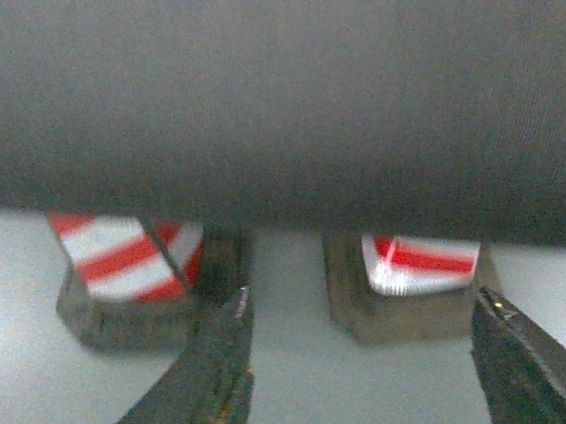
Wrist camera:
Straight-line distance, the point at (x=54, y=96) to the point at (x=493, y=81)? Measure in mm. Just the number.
158
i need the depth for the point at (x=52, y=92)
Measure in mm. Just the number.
171
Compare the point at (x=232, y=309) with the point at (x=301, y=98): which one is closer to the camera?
point at (x=232, y=309)
